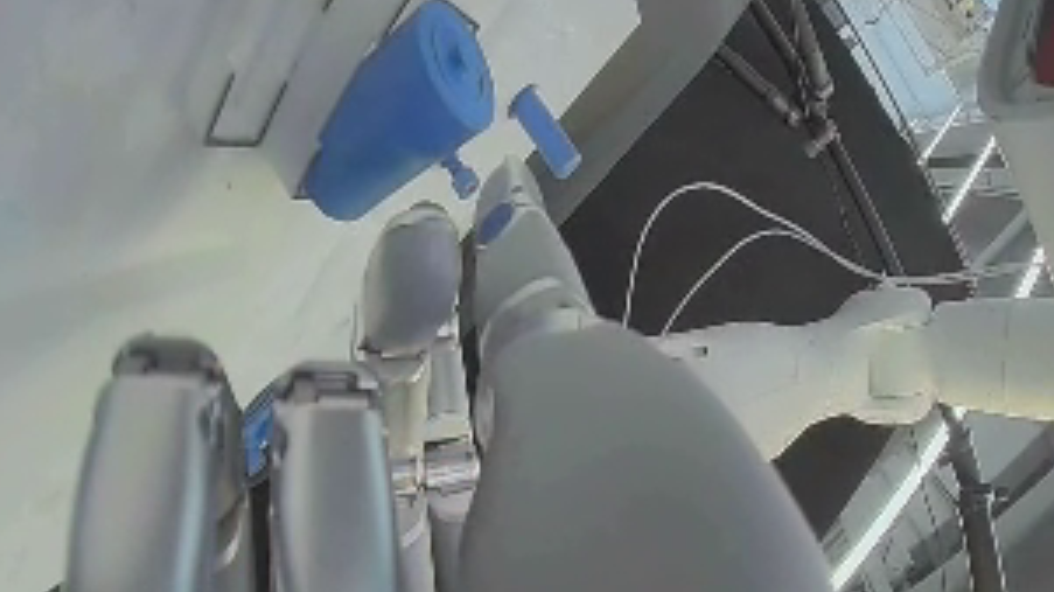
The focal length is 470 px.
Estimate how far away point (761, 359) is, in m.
0.38
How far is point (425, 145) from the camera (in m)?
0.12
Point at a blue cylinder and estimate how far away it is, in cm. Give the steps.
Position in the image: (425, 89)
Edges: (349, 219), (468, 21)
Apparent size = √((468 - 349)² + (219 - 21)²) = 231 px
True size ≈ 6.1 cm
Depth = focal length × true size / apparent size = 470 × 6.1 / 231 = 12.4 cm
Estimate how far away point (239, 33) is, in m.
0.09
